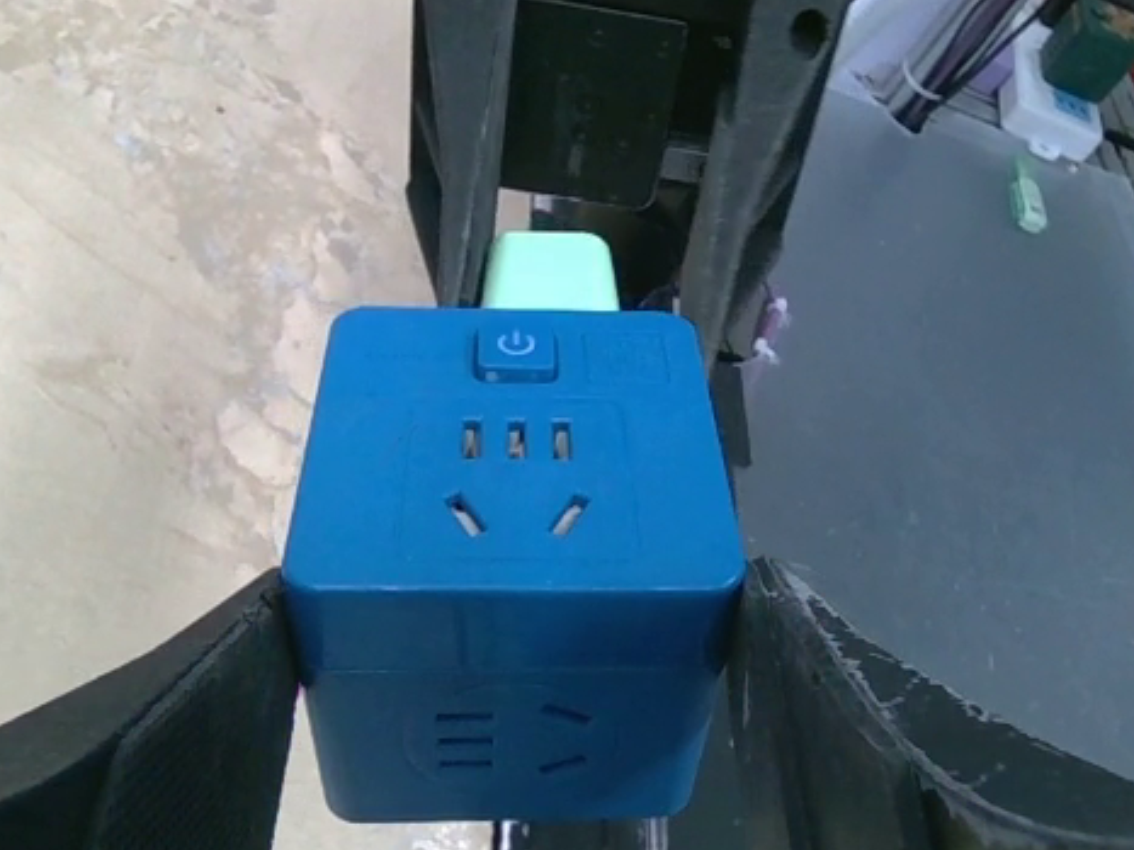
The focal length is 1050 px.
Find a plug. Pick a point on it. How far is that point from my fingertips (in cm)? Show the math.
Where the fingertips would meet: at (532, 579), depth: about 14.8 cm
Plug: at (511, 569), depth: about 13.0 cm
Ahead = object depth - fingertip depth = 13.0 - 14.8 = -1.8 cm
Right of the fingertips: about -0.2 cm
Down from the fingertips: about -0.4 cm
Straight-line distance = sqrt(ahead^2 + right^2 + down^2) = sqrt((-1.8)^2 + (-0.2)^2 + (-0.4)^2) = 1.9 cm
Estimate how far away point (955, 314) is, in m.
0.696
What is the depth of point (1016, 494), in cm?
61.7
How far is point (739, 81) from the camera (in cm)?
19.7
